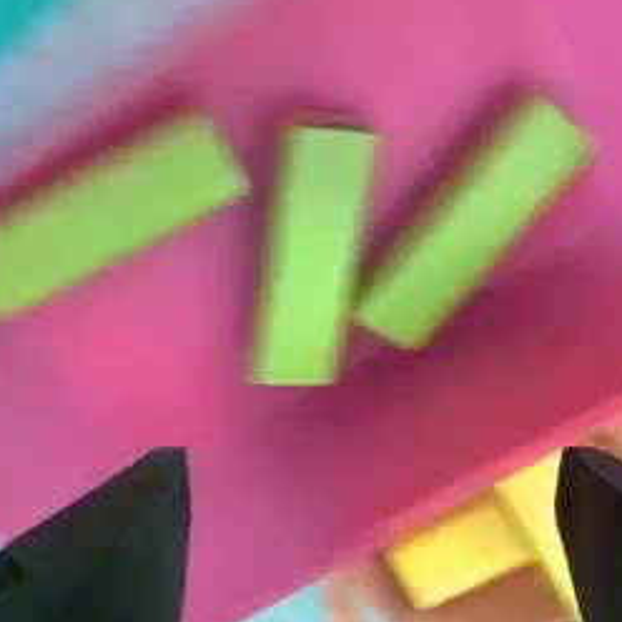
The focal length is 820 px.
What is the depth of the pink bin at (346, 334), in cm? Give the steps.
True size ≈ 13.7 cm
Opposite edges: (175, 26), (444, 510)
Apparent size = √((444 − 175)² + (510 − 26)²) = 554 px
Distance from the camera = focal length × true size / apparent size = 820 × 13.7 / 554 = 20.3 cm
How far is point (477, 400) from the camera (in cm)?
22.0
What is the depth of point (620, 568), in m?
0.090
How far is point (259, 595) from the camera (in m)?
0.212
